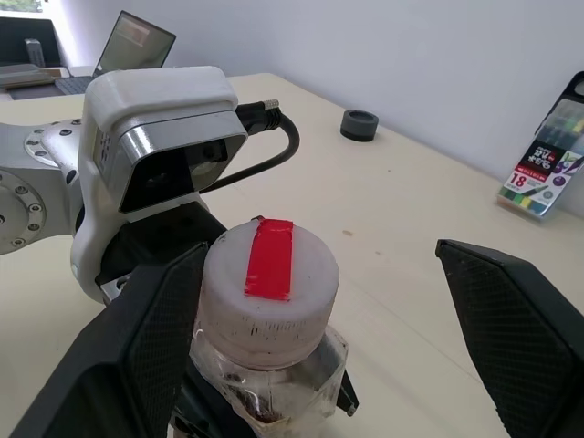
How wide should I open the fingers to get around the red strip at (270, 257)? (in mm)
12 mm
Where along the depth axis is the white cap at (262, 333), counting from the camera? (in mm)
Roughly 94 mm.
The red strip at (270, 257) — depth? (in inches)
That's 4.1 in.
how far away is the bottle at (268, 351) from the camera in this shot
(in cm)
Maybe 9.8 cm.
